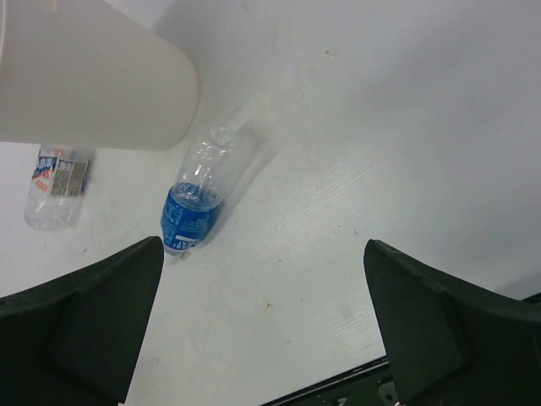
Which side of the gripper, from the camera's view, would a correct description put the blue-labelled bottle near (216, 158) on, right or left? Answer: Left.
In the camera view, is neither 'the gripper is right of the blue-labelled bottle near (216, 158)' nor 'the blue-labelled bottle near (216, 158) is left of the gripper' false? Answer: Yes.
